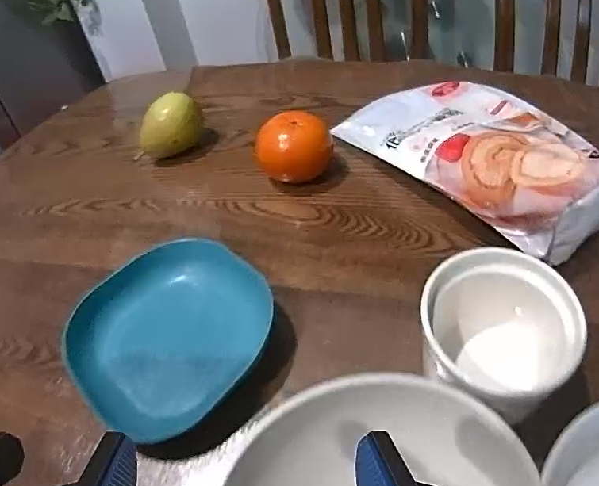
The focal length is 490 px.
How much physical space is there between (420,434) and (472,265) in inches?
3.69

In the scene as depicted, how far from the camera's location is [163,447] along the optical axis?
0.847 ft

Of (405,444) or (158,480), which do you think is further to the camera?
(158,480)

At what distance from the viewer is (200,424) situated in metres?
0.266

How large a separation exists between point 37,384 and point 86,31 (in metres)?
1.315

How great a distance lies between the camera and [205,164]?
1.452ft

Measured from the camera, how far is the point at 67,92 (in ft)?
4.372

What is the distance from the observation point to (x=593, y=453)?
20.5cm

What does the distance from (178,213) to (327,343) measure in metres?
0.179

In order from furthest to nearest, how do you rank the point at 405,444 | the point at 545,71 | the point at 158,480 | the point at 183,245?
the point at 545,71 > the point at 183,245 > the point at 158,480 > the point at 405,444

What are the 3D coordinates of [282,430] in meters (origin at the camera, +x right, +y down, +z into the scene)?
(-0.007, 0.083, 0.206)

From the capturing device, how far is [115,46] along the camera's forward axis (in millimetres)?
1318

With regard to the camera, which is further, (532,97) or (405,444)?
(532,97)

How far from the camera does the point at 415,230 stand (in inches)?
13.85

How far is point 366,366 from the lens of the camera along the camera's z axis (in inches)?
11.03

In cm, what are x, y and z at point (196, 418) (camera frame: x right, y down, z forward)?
(-5.8, 9.9, 26.2)

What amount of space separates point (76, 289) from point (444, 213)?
11.43 inches

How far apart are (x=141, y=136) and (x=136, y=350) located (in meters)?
0.221

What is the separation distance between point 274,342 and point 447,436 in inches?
5.14

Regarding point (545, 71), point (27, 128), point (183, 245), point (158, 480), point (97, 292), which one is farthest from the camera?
point (27, 128)

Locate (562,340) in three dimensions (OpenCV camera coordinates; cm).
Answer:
(13.4, 4.4, 21.9)

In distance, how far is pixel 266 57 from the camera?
1.446 meters

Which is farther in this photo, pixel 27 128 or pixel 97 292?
pixel 27 128
